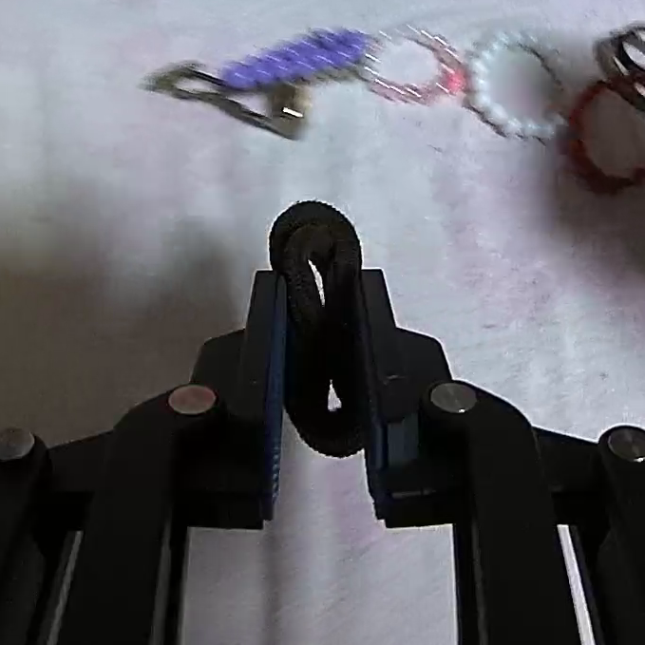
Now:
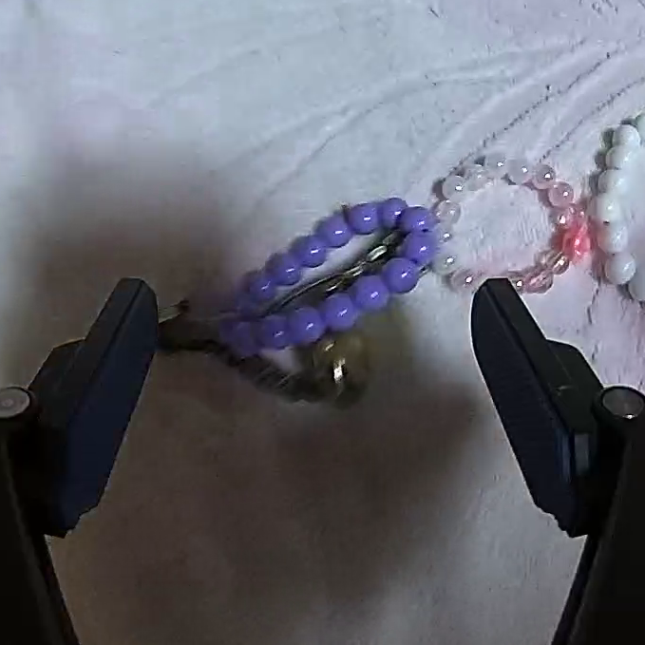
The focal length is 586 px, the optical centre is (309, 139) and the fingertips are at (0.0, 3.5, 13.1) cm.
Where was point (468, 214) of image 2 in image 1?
[388, 53]
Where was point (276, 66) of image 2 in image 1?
out of view
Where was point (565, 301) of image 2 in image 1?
[441, 112]
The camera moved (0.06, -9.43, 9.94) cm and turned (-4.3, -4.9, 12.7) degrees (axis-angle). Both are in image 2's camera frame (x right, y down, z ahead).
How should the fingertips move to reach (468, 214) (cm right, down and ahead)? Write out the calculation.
Match in image 1: (388, 53)
Lens distortion: small
With the camera's turn undone = (388, 53) rotated by (4.3, 4.9, -12.7) degrees = (414, -15)
Parallax in y = -15 − 214 = -229 px
Pixels from centre = -15 − 139 = -154 px
Depth = (focal length × move down − pixels from centre × move ahead) ÷ parallax = (586 × (-9.43) − (-154) × 9.94) ÷ (-229) = (-5525.98 − (-1530.76)) ÷ (-229) = -3995.22 ÷ (-229) = 17.4 cm
Right of the camera ≈ 4.9 cm
Down from the camera ≈ 2.3 cm
From the fingertips = (right, down, depth) − fingertips = (4.9, 2.3, 17.4) − (0.0, 3.5, 13.1) = (4.9, -1.2, 4.3) cm
Between the fingers? no
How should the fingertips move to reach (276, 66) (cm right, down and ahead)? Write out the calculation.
Match in image 1: out of view, so can't triangulate
Estimated depth ≈ 22.7 cm
Right of the camera = (x − centre x) × depth ÷ focal length = (276 − 309) × 22.7 ÷ 586 = -1.3 cm
Down from the camera = (y − centre y) × depth ÷ focal length = (66 − 139) × 22.7 ÷ 586 = -2.8 cm
From the fingertips = (right, down, depth) − fingertips = (-1.3, -2.8, 22.7) − (0.0, 3.5, 13.1) = (-1.3, -6.3, 9.6) cm
Between the fingers? no
